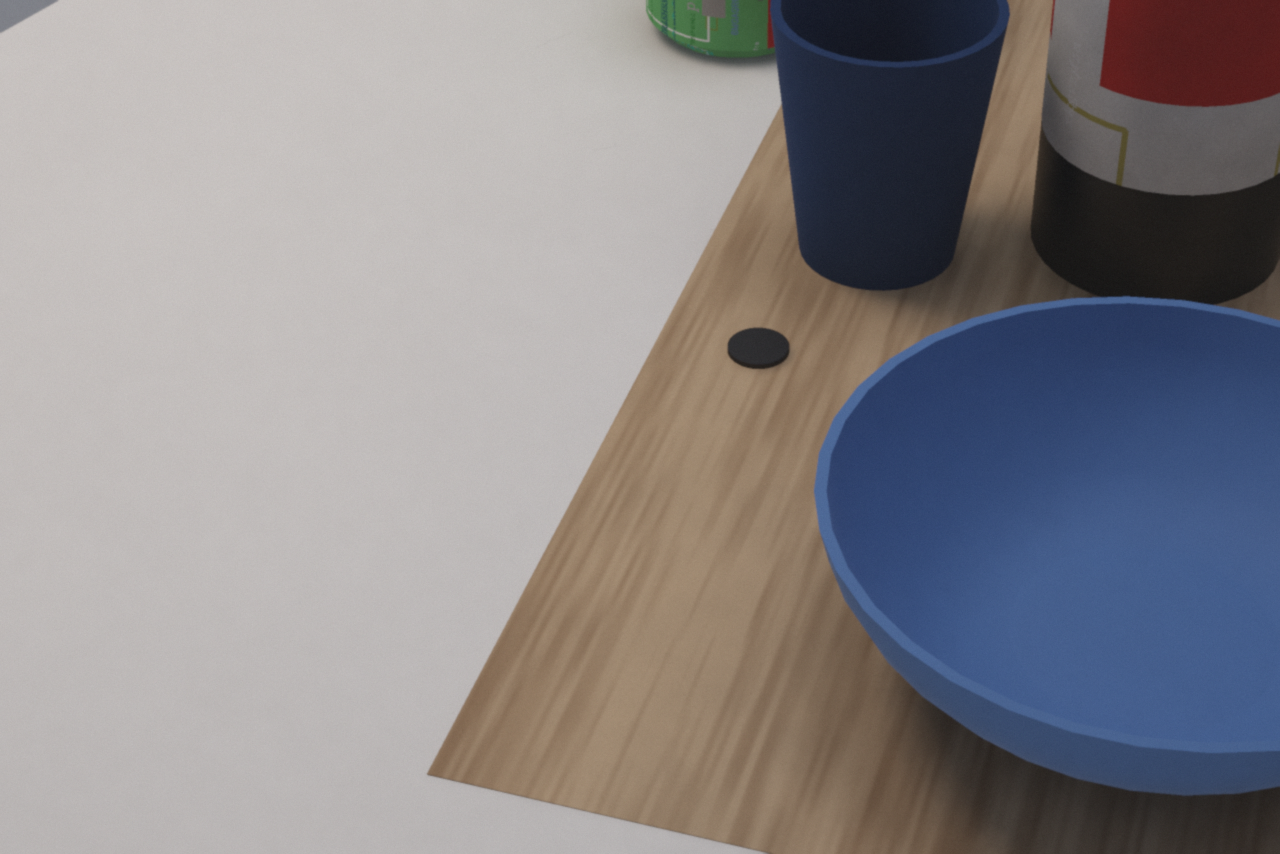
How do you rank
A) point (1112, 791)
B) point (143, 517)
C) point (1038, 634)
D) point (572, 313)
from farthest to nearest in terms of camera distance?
point (572, 313), point (143, 517), point (1038, 634), point (1112, 791)

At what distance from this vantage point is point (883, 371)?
601 millimetres

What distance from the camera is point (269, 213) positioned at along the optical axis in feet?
2.469

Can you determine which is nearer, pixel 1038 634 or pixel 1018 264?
pixel 1038 634

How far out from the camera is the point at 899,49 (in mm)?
719

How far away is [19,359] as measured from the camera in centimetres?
69.4

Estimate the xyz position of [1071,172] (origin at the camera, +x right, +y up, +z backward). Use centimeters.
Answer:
(12.6, 7.5, -69.4)

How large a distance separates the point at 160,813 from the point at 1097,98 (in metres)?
0.326

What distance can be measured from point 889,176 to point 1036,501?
114 millimetres

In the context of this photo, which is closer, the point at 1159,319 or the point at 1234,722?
the point at 1234,722

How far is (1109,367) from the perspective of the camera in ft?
2.060

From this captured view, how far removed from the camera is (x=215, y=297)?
0.717 meters

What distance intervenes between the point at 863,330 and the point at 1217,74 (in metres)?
0.124

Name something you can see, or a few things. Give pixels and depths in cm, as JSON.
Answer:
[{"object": "cup", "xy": [884, 129], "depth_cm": 66.9}]

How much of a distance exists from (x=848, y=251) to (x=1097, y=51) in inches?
3.70

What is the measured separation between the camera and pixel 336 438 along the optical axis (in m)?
0.662

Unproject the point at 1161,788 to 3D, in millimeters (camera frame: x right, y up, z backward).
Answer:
(113, -78, -514)

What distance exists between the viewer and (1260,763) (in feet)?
1.639
